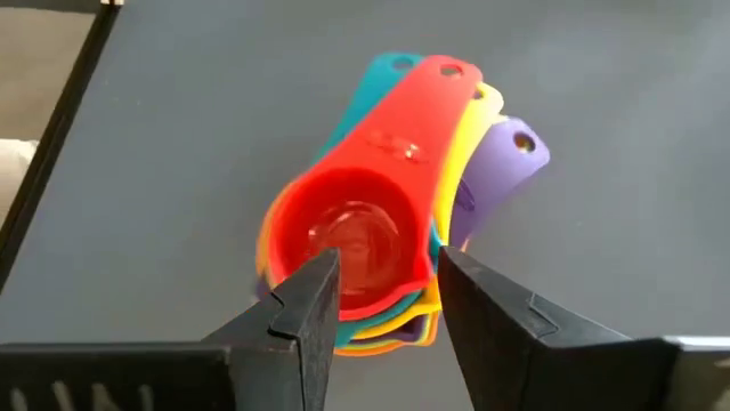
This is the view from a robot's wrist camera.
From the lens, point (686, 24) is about 21.9 cm away.
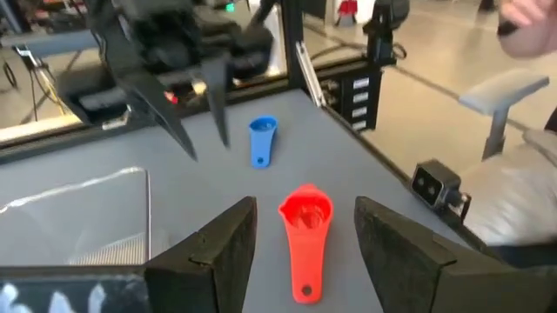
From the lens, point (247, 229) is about 8.8 cm away.
